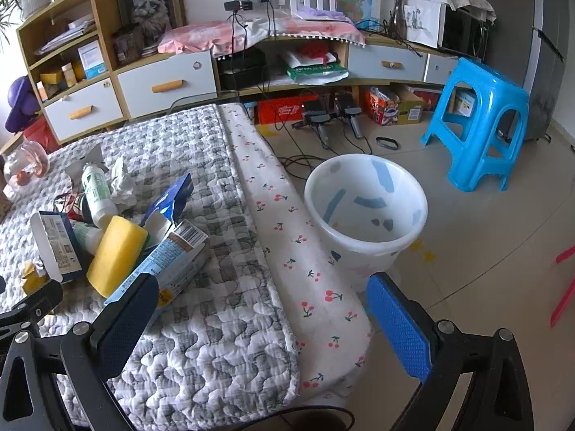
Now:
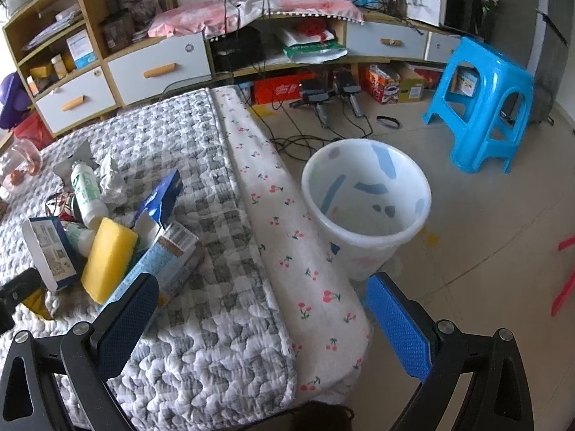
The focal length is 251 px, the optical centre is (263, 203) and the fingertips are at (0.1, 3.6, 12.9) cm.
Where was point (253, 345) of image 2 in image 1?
[258, 341]
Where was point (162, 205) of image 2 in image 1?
[175, 203]
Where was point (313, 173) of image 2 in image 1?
[315, 186]
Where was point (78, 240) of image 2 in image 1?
[85, 237]
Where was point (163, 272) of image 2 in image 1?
[172, 266]
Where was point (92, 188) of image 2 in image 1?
[103, 188]
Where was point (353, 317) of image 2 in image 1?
[354, 315]
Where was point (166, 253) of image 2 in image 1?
[176, 247]
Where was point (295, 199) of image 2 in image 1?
[298, 207]
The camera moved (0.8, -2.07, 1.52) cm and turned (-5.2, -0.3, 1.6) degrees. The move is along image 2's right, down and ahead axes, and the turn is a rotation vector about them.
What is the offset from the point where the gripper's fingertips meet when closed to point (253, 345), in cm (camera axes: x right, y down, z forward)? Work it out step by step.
Match in image 1: (258, 341)
Lens distortion: too large to triangulate
Depth by eye ≈ 19.7 cm
Right of the camera ≈ -0.8 cm
Down from the camera ≈ 12.6 cm
Offset = (right, down, depth) - fingertips = (-0.8, 12.6, 19.7) - (0.1, 3.6, 12.9) = (-0.9, 9.0, 6.8) cm
If I closed now, would that point be between the fingertips? no
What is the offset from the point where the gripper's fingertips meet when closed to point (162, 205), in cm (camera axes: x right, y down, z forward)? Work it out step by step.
Match in image 1: (175, 203)
Lens distortion: small
Corrected for the turn = (175, 203) rotated by (5.2, 0.3, -1.6) degrees = (176, 183)
Shift in y = 183 - 205 = -22 px
Pixels from centre = 183 - 203 = -20 px
Depth = (focal length × move down - pixels from centre × move ahead) / shift = (251 × (-2.07) - (-20) × 1.52) / (-22) = (-519.57 - (-30.4)) / (-22) = -489.17 / (-22) = 22.2 cm
Right of the camera ≈ -9.4 cm
Down from the camera ≈ 0.2 cm
Offset = (right, down, depth) - fingertips = (-9.4, 0.2, 22.2) - (0.1, 3.6, 12.9) = (-9.5, -3.4, 9.3) cm
If I closed now, would that point be between the fingertips? no
